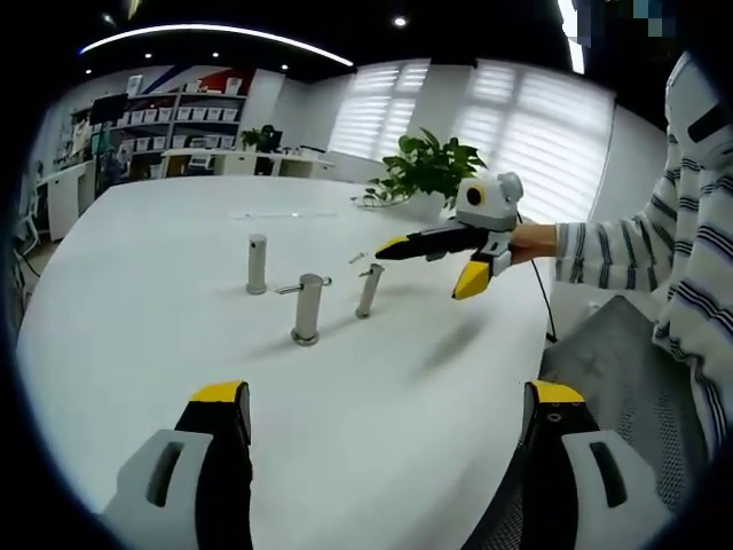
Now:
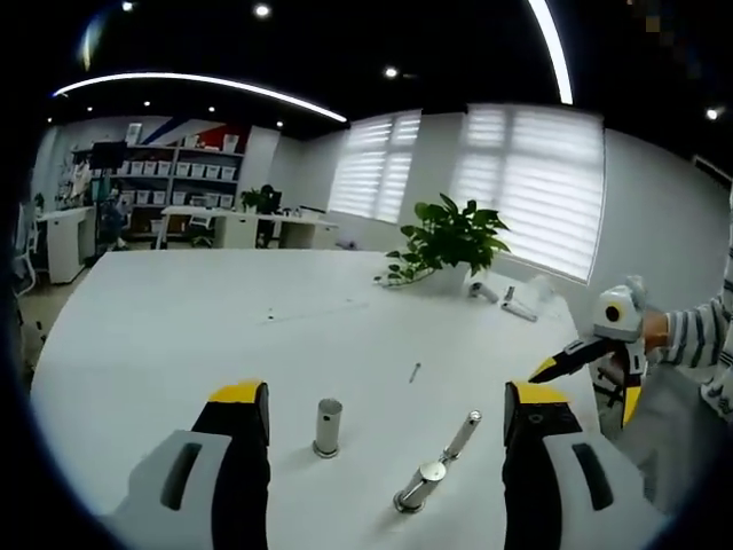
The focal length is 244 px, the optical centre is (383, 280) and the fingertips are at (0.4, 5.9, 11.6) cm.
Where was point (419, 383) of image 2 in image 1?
[359, 265]
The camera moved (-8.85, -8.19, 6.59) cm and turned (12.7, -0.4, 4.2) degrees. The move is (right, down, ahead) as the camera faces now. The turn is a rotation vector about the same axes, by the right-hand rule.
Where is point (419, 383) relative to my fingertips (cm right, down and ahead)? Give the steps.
Same point in image 1: (359, 265)
Lens distortion: too large to triangulate
Depth ~ 32.8 cm
Right of the camera ~ 5.3 cm
Down from the camera ~ 14.9 cm
From the fingertips = (right, down, depth) - fingertips = (5.3, 14.9, 32.8) - (0.4, 5.9, 11.6) = (4.9, 9.0, 21.2) cm
Between the fingers? no
